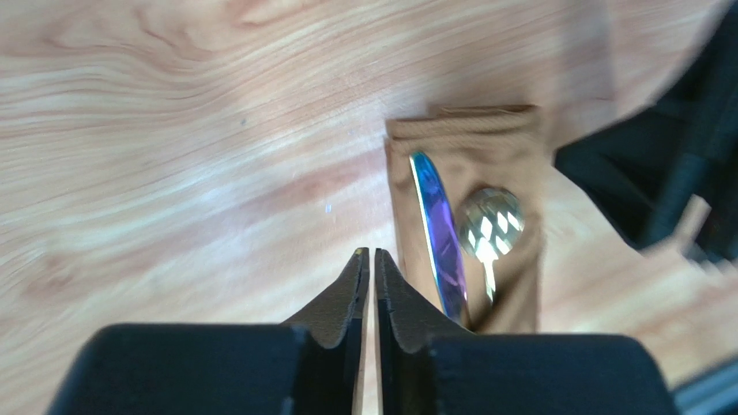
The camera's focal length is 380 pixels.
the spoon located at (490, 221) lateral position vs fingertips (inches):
2.7 right
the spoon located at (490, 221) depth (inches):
8.5
